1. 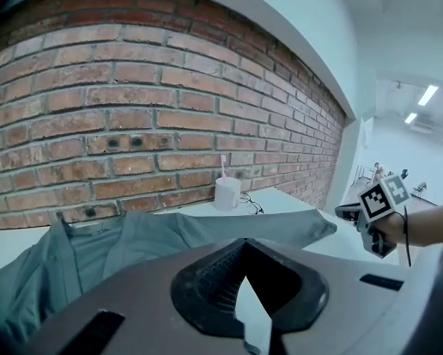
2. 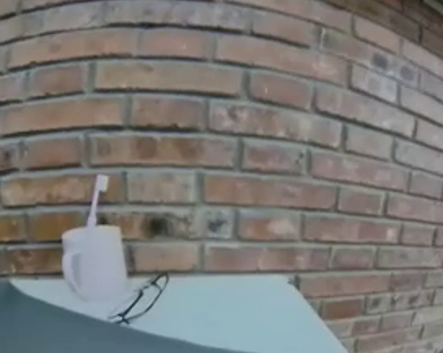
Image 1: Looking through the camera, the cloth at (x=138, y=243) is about 26.5cm away.
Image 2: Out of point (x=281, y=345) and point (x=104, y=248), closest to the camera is point (x=281, y=345).
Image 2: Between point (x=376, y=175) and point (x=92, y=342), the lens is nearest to point (x=92, y=342).
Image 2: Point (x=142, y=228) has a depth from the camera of 40.7cm.
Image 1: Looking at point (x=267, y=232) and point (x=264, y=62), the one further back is point (x=264, y=62).
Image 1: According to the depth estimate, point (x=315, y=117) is 67.3cm from the camera.
